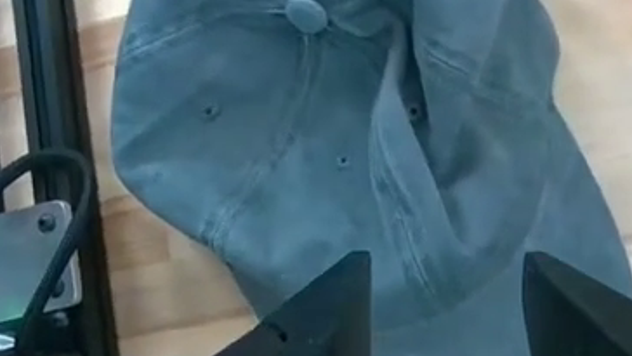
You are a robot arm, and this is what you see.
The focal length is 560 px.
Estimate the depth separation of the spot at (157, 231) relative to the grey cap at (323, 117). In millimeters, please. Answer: 69 mm
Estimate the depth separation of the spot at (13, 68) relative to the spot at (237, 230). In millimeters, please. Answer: 81 mm
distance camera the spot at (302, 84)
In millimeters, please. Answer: 240 mm
